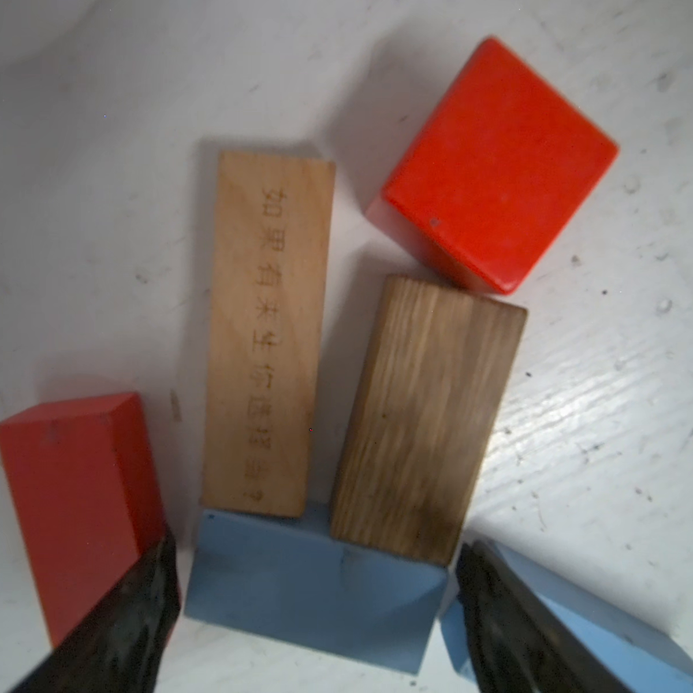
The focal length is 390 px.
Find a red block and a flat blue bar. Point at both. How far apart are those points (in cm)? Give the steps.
Red block: pixel (80, 511), depth ≈ 9.3 cm
Flat blue bar: pixel (303, 593), depth ≈ 9.5 cm
Offset in the image plane ≈ 5.7 cm
Depth offset = 9.5 − 9.3 = 0.2 cm
Straight-line distance = √(offset in the image plane² + depth offset²) = √(5.7² + 0.2²) = 5.7 cm
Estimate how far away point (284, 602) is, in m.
0.10
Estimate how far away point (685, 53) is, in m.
0.09
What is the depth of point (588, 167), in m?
0.07
